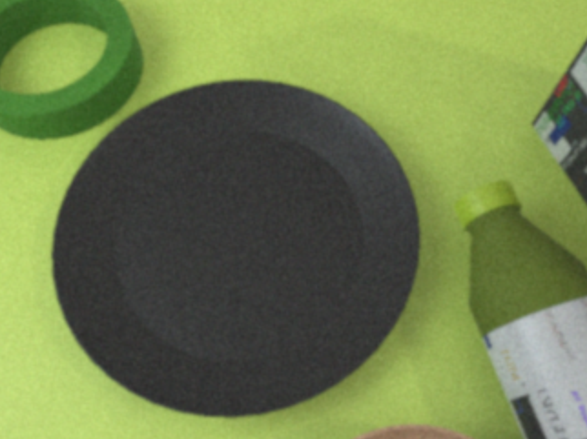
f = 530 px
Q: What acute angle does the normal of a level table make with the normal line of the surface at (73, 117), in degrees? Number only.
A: 89
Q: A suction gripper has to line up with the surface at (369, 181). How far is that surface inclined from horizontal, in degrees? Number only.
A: 25
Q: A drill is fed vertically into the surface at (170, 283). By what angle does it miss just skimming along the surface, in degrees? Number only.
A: 90
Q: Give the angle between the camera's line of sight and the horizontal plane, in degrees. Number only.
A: 65
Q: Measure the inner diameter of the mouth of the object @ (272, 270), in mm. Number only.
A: 187
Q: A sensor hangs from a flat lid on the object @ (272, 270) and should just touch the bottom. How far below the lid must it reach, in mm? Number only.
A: 13
